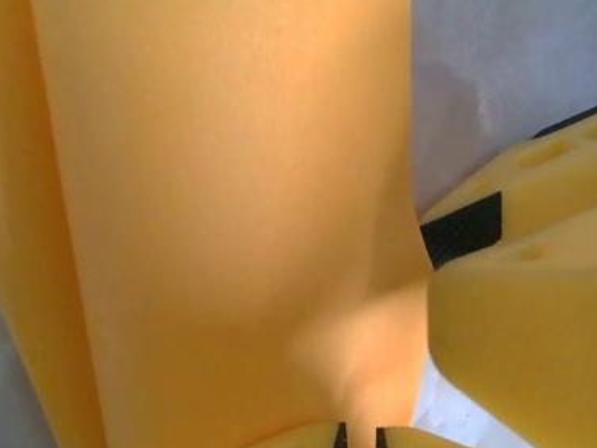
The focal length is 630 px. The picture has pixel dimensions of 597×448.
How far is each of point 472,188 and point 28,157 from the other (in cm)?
7.2

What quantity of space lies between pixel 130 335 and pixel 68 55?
34mm

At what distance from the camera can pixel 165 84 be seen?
0.248ft

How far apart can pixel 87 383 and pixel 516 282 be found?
0.054 meters

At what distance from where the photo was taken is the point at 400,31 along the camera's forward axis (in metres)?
0.099

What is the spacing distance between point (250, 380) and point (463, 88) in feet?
0.222

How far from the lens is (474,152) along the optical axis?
123 millimetres

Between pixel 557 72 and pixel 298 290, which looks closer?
pixel 298 290

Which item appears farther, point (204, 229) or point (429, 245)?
point (429, 245)

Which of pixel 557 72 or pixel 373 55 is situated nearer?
pixel 373 55

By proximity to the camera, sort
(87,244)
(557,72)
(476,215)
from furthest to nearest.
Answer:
(557,72) > (476,215) > (87,244)

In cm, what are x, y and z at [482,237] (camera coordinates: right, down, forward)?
(3.1, 0.2, 10.4)

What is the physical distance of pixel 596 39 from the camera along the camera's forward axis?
0.488 feet

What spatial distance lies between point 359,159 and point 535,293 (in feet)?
0.118

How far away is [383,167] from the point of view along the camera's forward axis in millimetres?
100

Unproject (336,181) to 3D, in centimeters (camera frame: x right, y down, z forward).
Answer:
(0.6, -0.6, 9.4)

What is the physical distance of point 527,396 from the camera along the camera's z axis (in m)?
0.075

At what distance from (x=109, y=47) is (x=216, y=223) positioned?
0.081ft

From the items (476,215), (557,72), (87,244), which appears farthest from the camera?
(557,72)

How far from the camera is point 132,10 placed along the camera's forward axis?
0.072 metres

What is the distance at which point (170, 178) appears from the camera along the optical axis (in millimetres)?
78

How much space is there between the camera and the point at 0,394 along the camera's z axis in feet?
0.243

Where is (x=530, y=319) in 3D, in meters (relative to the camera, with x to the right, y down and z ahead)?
(0.028, 0.011, 0.073)
